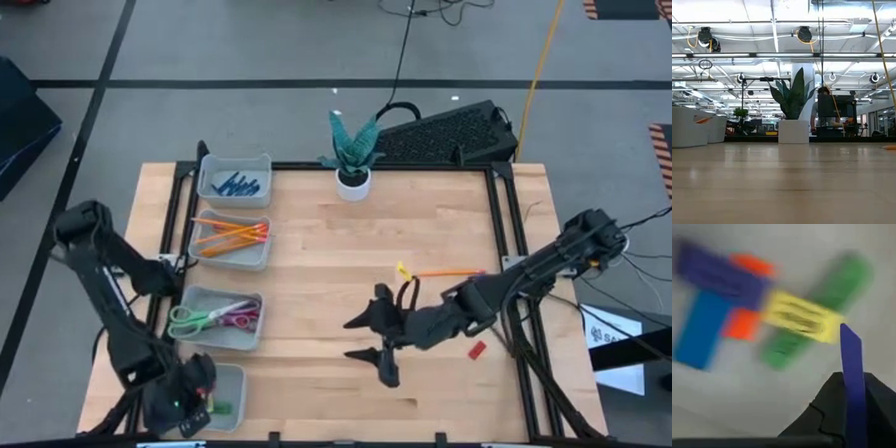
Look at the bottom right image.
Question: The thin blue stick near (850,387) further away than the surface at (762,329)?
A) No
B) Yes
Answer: A

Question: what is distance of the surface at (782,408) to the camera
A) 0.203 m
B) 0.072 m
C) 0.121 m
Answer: A

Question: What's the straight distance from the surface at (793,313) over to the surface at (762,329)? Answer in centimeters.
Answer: 2.3 cm.

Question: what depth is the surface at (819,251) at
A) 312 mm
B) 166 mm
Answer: B

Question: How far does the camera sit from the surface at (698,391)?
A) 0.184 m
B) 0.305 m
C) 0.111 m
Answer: A

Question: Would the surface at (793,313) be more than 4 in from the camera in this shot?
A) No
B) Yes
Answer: B

